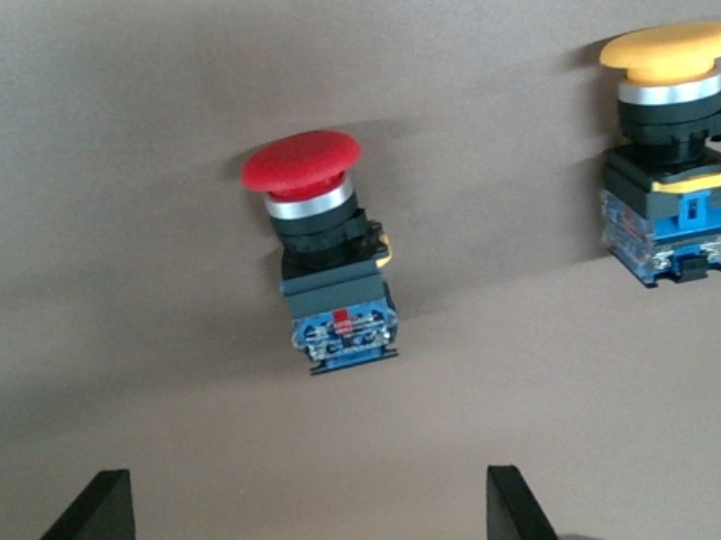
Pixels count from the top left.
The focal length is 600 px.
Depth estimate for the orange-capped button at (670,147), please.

18.4cm

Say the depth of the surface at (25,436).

25.4cm

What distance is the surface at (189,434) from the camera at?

25.8cm

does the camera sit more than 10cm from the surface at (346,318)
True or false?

true

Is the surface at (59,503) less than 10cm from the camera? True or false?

false

